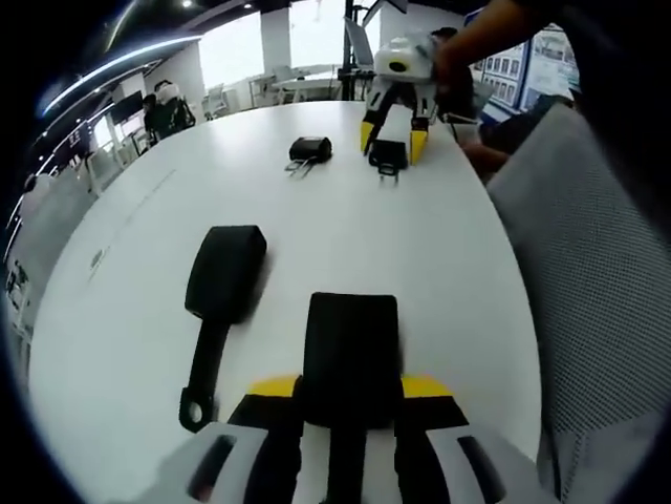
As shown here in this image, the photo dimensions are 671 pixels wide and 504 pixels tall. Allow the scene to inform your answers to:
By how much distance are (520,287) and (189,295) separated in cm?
26.3

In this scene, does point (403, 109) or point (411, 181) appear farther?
point (403, 109)

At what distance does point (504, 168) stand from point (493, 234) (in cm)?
13.1

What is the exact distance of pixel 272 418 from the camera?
65mm

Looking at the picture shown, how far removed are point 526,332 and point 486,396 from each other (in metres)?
0.06

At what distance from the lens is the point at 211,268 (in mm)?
132

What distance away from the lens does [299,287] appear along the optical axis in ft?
0.51

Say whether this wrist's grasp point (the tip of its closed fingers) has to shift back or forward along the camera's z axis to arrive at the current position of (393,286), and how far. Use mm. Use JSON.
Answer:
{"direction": "forward", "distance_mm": 39}

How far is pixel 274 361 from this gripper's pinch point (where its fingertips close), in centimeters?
4.9

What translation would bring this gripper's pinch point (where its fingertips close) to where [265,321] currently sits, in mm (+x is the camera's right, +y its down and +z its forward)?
(-58, -22, 24)

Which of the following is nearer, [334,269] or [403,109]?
[334,269]

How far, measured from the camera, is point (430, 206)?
20.7cm

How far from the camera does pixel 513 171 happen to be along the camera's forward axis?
210 millimetres

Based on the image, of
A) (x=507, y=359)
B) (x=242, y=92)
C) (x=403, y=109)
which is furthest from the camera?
(x=242, y=92)

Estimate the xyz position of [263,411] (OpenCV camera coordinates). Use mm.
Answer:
(-32, 55, 68)

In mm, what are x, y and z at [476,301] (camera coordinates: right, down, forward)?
(97, 25, 144)

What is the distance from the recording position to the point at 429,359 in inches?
4.84

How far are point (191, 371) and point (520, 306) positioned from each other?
0.25 m

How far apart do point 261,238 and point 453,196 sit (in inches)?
7.96

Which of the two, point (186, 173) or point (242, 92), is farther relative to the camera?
point (242, 92)

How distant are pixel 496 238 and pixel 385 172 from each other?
0.14 meters

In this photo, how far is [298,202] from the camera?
21.3 centimetres

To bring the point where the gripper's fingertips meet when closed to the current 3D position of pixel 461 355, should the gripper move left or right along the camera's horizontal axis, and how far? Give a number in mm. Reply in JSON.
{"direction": "right", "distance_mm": 72}

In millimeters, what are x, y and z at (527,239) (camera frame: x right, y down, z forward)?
(203, -31, 185)

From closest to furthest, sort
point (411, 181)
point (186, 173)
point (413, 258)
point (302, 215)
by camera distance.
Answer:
point (413, 258) < point (302, 215) < point (411, 181) < point (186, 173)

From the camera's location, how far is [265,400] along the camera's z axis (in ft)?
0.25

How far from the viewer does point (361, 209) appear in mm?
203
